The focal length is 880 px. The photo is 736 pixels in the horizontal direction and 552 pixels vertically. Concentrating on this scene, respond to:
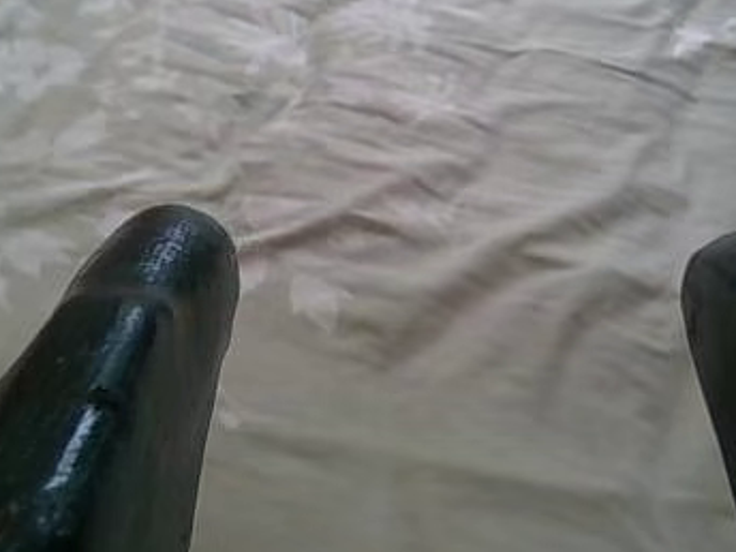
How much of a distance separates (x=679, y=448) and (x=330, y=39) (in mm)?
390

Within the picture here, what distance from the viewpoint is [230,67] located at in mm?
611

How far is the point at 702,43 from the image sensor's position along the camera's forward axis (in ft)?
2.346

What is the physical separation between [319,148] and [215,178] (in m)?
0.074

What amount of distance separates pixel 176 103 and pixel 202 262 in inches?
19.98

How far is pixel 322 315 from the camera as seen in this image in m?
0.476

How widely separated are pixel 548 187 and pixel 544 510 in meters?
0.232

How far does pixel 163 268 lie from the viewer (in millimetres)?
87

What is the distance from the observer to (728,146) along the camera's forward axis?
0.629m

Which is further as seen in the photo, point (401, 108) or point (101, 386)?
point (401, 108)

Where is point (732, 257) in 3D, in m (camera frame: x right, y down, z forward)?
(0.040, -0.002, 0.094)

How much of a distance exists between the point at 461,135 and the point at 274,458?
27.7 centimetres

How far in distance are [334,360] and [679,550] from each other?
0.193 meters

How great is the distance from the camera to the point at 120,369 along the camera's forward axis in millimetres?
68

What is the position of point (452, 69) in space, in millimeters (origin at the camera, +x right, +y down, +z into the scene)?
(63, -157, 646)

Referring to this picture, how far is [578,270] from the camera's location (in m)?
0.519

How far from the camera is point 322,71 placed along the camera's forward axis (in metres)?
0.623

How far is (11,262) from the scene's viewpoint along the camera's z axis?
0.474 metres

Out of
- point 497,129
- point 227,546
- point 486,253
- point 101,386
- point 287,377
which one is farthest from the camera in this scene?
point 497,129

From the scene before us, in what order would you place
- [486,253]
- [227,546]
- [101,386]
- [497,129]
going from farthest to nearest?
[497,129] > [486,253] > [227,546] > [101,386]

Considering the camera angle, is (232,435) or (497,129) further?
(497,129)

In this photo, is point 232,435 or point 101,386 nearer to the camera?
point 101,386

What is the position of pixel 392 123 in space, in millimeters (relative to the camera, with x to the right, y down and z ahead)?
(16, -107, 594)
